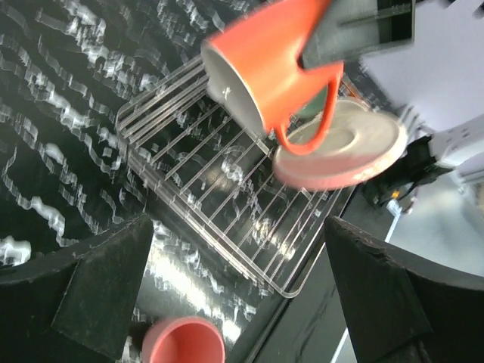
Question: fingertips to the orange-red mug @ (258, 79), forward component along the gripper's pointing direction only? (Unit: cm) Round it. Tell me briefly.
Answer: Still 9cm.

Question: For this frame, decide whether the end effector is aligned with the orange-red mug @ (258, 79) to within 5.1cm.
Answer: Yes.

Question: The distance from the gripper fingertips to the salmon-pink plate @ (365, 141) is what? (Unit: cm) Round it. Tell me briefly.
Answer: My estimate: 35cm.

